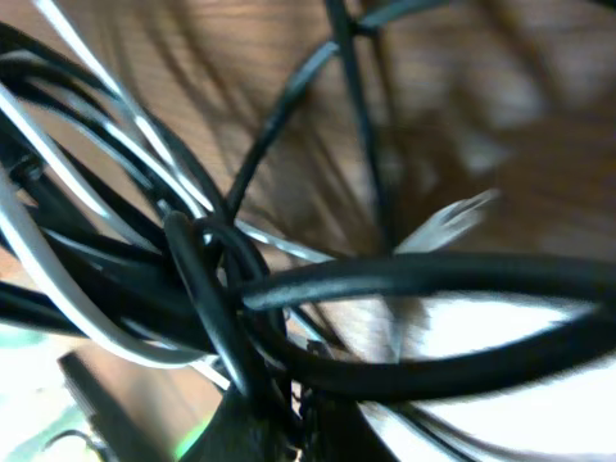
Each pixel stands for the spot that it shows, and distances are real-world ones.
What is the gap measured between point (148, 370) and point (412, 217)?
0.869ft

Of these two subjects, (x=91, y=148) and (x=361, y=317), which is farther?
(x=91, y=148)

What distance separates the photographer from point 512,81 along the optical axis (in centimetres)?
7.7

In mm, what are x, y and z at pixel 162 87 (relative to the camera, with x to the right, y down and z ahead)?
(-54, -53, 150)

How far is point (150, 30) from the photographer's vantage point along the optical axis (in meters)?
0.141

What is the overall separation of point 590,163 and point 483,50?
0.027 meters

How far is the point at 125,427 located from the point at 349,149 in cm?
41.7

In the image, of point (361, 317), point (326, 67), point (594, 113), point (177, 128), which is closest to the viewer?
point (594, 113)

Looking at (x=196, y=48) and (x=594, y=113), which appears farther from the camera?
(x=196, y=48)

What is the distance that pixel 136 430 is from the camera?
0.401m

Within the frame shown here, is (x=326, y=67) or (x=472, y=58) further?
(x=326, y=67)

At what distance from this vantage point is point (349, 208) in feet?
0.372

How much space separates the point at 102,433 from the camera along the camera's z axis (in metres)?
0.400

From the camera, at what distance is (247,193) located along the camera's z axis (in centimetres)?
13.9

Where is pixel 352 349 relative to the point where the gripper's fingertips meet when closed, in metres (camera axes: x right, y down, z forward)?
(0.020, 0.004, 0.041)

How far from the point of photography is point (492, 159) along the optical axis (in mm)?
84

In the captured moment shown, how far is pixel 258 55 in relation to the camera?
0.113 metres

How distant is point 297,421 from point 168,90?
125 mm

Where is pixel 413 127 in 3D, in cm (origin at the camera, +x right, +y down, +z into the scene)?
(2.3, -2.2, 9.2)

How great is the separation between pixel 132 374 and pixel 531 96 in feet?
1.129

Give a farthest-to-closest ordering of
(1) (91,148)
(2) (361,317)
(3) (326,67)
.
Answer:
1. (1) (91,148)
2. (2) (361,317)
3. (3) (326,67)

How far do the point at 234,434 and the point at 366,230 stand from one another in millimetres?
64

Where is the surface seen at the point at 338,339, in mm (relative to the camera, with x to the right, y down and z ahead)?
(10, 36, 138)

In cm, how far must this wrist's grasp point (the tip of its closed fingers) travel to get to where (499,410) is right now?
5.6

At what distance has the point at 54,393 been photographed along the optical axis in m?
0.918

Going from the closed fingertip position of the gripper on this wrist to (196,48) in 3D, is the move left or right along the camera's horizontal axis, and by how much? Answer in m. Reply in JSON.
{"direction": "left", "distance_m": 0.029}

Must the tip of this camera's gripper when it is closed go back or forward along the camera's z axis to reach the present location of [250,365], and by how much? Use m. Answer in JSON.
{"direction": "back", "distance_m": 0.022}
